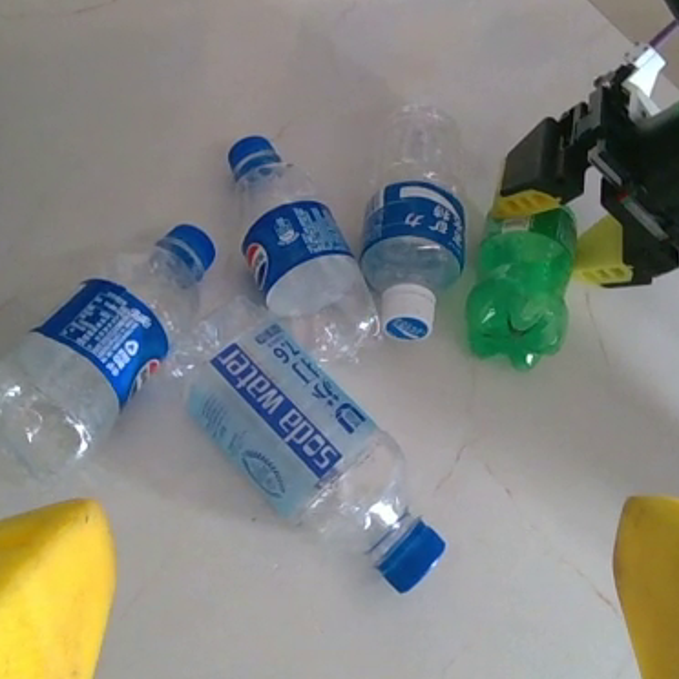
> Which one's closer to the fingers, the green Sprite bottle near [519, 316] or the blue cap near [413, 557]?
blue cap
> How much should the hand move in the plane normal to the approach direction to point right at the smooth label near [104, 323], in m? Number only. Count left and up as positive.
[0.117, -0.094]
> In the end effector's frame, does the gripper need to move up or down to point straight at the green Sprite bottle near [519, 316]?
down
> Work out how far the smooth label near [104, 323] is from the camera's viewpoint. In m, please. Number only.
0.330
